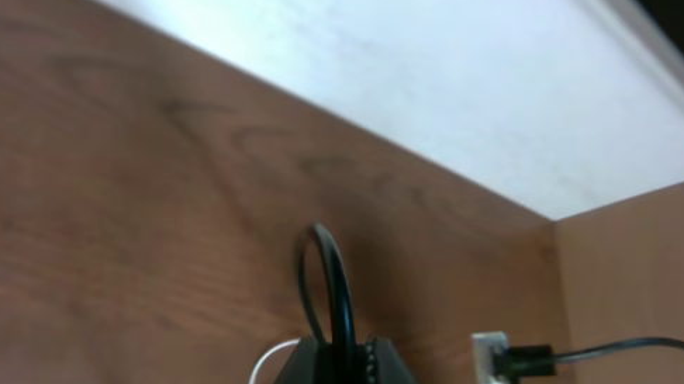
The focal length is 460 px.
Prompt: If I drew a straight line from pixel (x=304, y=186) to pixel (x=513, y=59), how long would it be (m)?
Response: 0.32 metres

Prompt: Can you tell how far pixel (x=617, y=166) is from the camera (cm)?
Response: 82 centimetres

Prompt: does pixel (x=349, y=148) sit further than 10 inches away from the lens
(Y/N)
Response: Y

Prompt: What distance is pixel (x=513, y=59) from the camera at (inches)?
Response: 23 inches

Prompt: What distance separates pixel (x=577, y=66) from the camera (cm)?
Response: 60 centimetres

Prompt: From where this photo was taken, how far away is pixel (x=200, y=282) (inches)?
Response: 20 inches

